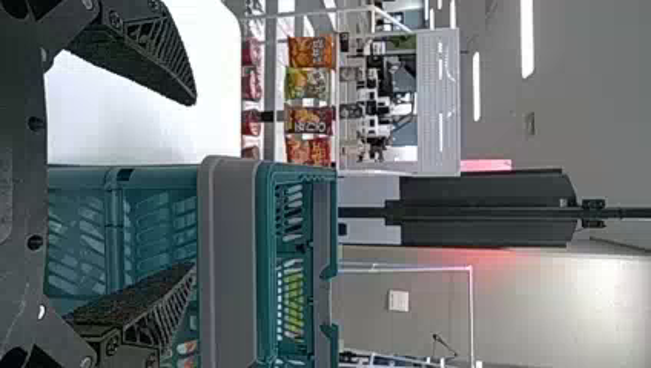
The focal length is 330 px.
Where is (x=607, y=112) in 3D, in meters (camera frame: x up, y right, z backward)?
(0.572, 2.294, -2.681)

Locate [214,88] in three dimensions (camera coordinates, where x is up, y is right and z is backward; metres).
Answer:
(0.184, -0.217, -0.645)

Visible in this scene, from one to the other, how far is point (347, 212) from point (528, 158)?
316.8 centimetres

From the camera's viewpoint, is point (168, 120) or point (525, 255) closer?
point (168, 120)

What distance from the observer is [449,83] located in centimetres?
158.1

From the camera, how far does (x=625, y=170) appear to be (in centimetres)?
243.0

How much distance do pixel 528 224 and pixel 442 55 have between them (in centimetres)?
86.3

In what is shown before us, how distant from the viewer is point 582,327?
6.386ft

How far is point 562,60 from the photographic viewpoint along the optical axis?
3.347 m

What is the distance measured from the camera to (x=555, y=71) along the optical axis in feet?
11.347

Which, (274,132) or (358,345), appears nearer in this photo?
(358,345)

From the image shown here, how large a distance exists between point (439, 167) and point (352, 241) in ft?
2.931

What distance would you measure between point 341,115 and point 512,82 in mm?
3894

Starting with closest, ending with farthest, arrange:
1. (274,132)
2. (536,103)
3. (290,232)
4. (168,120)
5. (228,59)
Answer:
(168,120) → (290,232) → (228,59) → (274,132) → (536,103)

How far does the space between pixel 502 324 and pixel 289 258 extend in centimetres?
203.0

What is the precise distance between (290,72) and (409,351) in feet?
6.116

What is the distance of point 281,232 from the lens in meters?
0.556

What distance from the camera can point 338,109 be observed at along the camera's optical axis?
4.685ft

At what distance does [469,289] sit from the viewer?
81.86 inches

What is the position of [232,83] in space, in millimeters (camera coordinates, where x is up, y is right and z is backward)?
(217, -203, -725)

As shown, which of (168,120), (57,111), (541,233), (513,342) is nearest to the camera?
(57,111)

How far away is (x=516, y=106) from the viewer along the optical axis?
415.8 cm
